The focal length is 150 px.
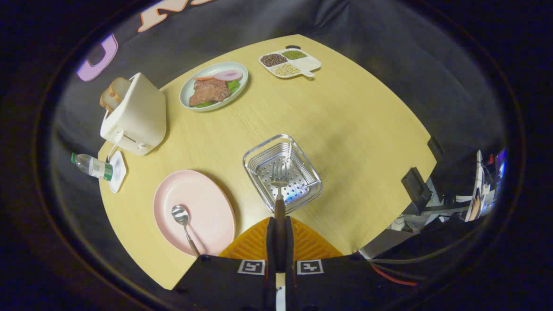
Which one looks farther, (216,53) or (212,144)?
(216,53)

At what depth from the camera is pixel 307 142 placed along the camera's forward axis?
1.022 ft

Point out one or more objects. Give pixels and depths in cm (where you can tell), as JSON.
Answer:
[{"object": "plate", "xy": [194, 211], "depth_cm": 26.4}, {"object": "fork", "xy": [279, 190]}, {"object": "wire cutlery holder", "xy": [282, 172]}]

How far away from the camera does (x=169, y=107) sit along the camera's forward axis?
0.36m

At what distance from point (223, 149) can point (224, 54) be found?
464 millimetres

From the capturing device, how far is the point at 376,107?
340 mm

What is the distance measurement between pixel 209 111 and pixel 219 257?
37.4 cm

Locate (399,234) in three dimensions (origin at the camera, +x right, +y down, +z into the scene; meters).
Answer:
(0.436, 0.321, 0.338)

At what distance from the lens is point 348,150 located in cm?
30.1

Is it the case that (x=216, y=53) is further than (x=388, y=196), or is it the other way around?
(x=216, y=53)

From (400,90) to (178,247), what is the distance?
918 millimetres

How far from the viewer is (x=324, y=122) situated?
12.89 inches

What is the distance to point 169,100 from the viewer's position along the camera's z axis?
0.37 meters

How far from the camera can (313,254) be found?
0.07 meters

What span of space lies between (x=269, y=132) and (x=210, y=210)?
0.22 m

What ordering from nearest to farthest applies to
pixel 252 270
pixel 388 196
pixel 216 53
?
1. pixel 252 270
2. pixel 388 196
3. pixel 216 53

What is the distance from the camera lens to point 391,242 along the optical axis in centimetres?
33.3

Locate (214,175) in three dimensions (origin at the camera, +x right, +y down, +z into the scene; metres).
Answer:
(-0.129, 0.046, 0.298)
